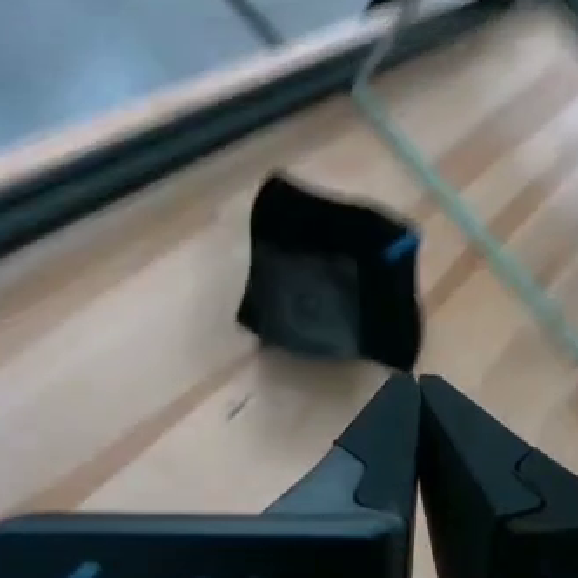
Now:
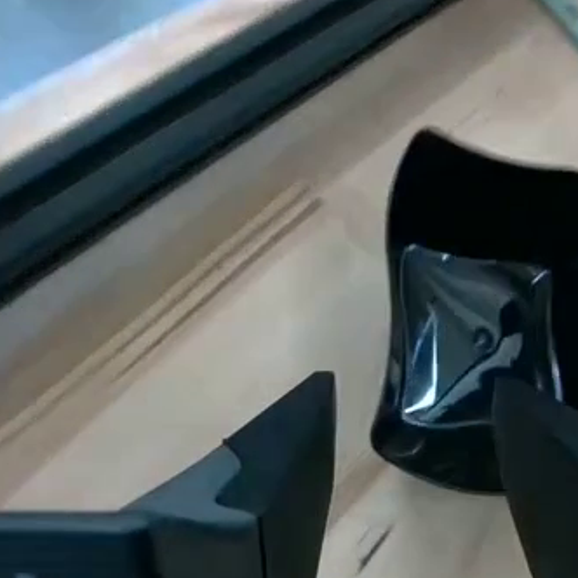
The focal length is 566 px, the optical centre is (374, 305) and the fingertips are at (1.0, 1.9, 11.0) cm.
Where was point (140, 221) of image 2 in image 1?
[81, 223]
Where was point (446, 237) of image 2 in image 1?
[289, 239]
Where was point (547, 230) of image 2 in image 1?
[350, 238]
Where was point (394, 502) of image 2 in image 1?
[253, 381]
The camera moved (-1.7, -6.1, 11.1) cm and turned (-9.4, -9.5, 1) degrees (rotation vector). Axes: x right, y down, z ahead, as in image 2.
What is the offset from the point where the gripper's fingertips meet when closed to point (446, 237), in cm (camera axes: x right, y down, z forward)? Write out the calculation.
Match in image 1: (289, 239)
Lens distortion: small
Without the rotation = (289, 239) rotated by (9.4, 9.5, -1) degrees = (380, 144)
Shift in y = 144 − 237 = -93 px
Pixels from centre = 144 − 305 = -161 px
Depth = (focal length × move down − pixels from centre × move ahead) ÷ shift = (566 × (-6.1) − (-161) × 11.1) ÷ (-93) = (-3452.6 − (-1787.1)) ÷ (-93) = -1665.5 ÷ (-93) = 17.9 cm
Right of the camera = (x − centre x) × depth ÷ focal length = (446 − 374) × 17.9 ÷ 566 = 2.3 cm
Down from the camera = (y − centre y) × depth ÷ focal length = (237 − 305) × 17.9 ÷ 566 = -2.2 cm
Offset = (right, down, depth) − fingertips = (2.3, -2.2, 17.9) − (1.0, 1.9, 11.0) = (1.3, -4.1, 6.9) cm
Would closing now pinch that exact spot? no
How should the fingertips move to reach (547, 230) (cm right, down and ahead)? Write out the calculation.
Match in image 1: (350, 238)
Lens distortion: small
Without the rotation = (350, 238) rotated by (9.4, 9.5, -1) degrees = (443, 140)
Shift in x = 443 − 547 = -104 px
Pixels from centre = 443 − 374 = 69 px
Depth = (focal length × move right − pixels from centre × move ahead) ÷ shift = (566 × (-1.7) − 69 × 11.1) ÷ (-104) = (-962.2 − 765.9) ÷ (-104) = -1728.1 ÷ (-104) = 16.6 cm
Right of the camera = (x − centre x) × depth ÷ focal length = (547 − 374) × 16.6 ÷ 566 = 5.1 cm
Down from the camera = (y − centre y) × depth ÷ focal length = (230 − 305) × 16.6 ÷ 566 = -2.2 cm
Offset = (right, down, depth) − fingertips = (5.1, -2.2, 16.6) − (1.0, 1.9, 11.0) = (4.1, -4.1, 5.6) cm
Would closing now pinch that exact spot? no
